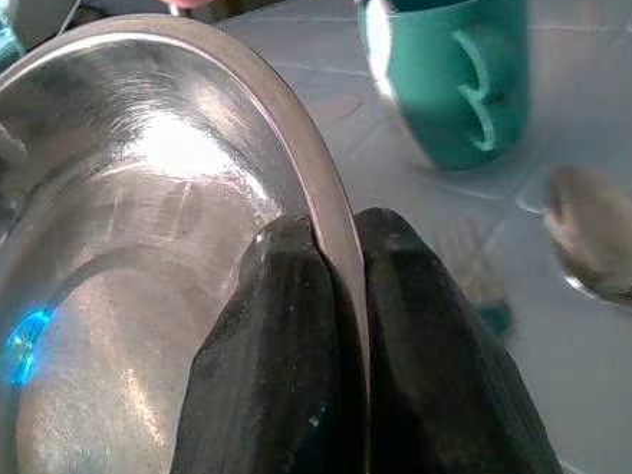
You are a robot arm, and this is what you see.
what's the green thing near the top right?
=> a green mug
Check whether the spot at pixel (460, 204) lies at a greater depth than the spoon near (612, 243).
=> yes
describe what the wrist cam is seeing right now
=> Two black gripper fingers are at the rim of a large shiny metal bowl, one on each side of it. Behind and to the right, a green mug and some blurry metal utensils sit on a grey surface.
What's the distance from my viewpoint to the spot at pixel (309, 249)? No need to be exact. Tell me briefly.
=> Seen from the camera, the spot at pixel (309, 249) lies at a depth of 0.08 metres.
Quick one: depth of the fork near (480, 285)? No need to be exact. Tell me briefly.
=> The distance between the lens and the fork near (480, 285) is 0.24 metres.
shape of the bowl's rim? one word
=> Round
